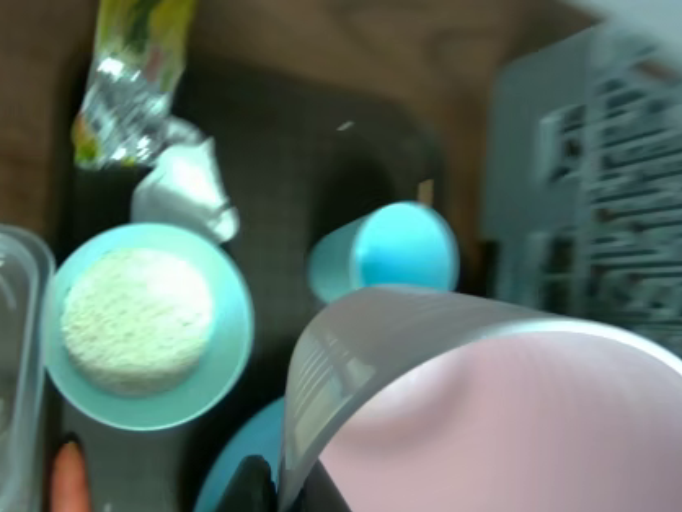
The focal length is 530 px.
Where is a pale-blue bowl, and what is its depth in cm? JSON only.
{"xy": [152, 413], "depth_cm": 32.2}
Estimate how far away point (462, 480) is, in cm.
14.9
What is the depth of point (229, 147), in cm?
38.0
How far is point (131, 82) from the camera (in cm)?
32.8
